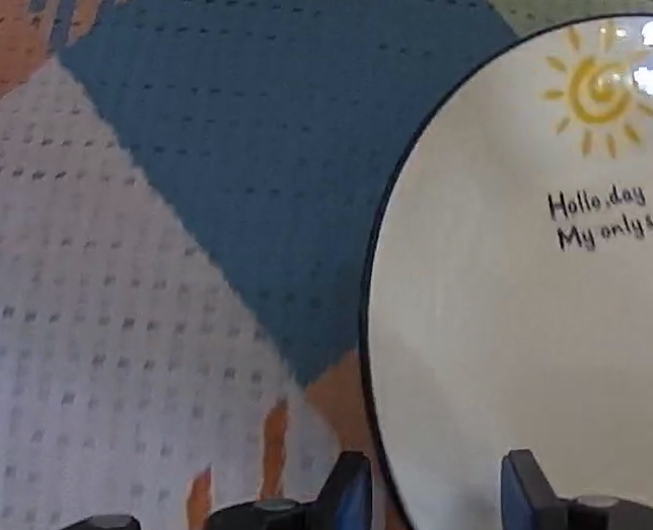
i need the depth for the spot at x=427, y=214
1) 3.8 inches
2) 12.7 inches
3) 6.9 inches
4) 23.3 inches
3
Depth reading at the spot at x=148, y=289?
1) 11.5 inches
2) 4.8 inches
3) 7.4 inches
3
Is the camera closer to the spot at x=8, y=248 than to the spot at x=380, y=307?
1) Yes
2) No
2
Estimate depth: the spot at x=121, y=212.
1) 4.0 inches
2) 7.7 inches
2
